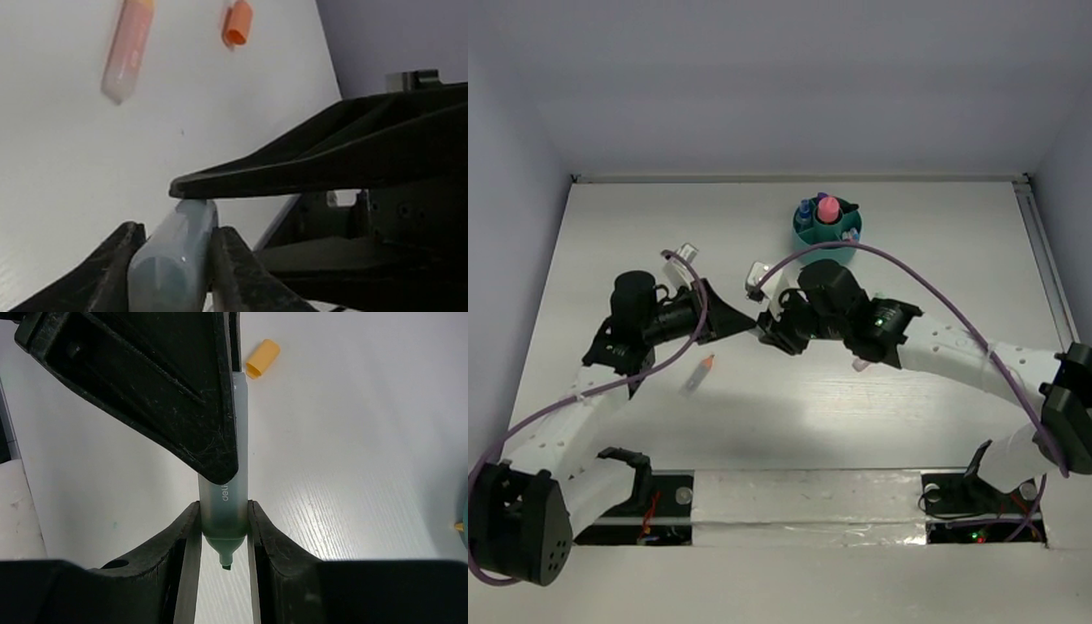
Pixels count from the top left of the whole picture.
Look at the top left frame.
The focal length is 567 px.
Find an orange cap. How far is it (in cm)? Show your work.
Position in the image: (237, 21)
Opposite edges: (233, 47), (243, 0)
Size in pixels = sqrt((243 - 233)^2 + (47 - 0)^2) = 48 px
True size ≈ 4.6 cm
Distance = focal length * true size / size in pixels = 567 * 4.6 / 48 = 54.3 cm
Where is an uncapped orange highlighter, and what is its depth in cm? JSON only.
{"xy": [126, 41], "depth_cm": 40.2}
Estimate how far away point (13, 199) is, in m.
0.322
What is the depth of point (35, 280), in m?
0.330
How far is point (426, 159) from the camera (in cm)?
14.5
